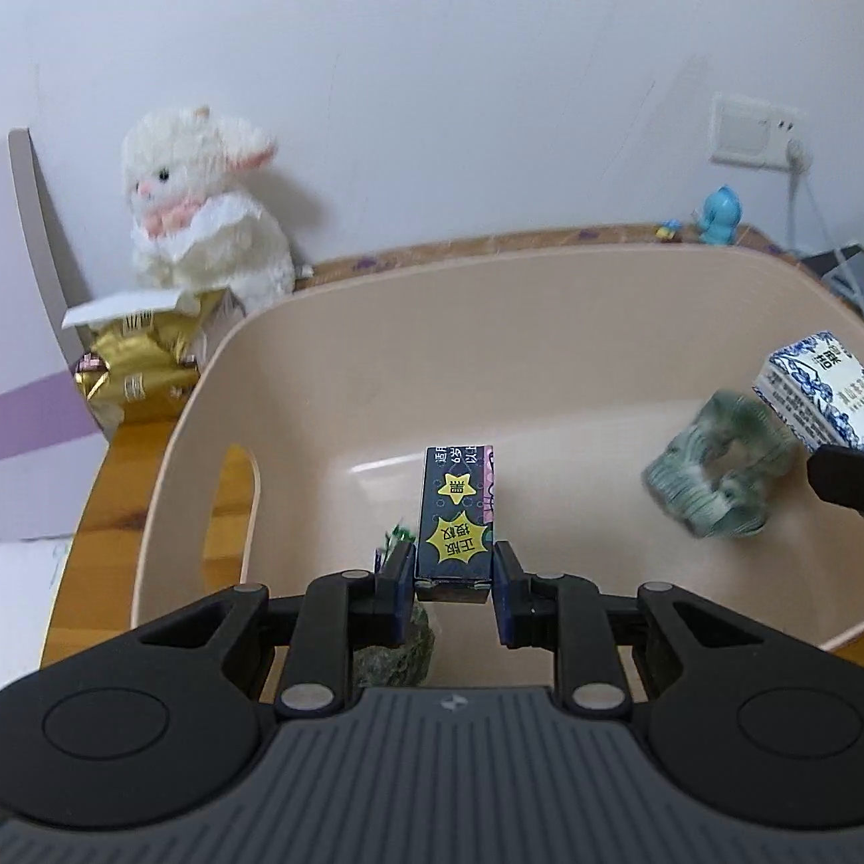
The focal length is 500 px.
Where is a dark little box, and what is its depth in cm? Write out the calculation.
Location: (454, 550)
Opposite edges: (420, 521), (493, 525)
Size in pixels = √((493 − 420)² + (525 − 521)²) = 73 px
Real size ≈ 2.2 cm
Distance from the camera = focal length × real size / size in pixels = 500 × 2.2 / 73 = 15.1 cm
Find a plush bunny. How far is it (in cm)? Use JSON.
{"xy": [200, 232], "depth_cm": 35.5}
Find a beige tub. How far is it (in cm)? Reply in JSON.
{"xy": [573, 361], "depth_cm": 27.7}
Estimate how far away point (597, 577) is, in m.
0.24
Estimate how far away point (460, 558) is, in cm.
14.2
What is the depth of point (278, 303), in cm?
22.7
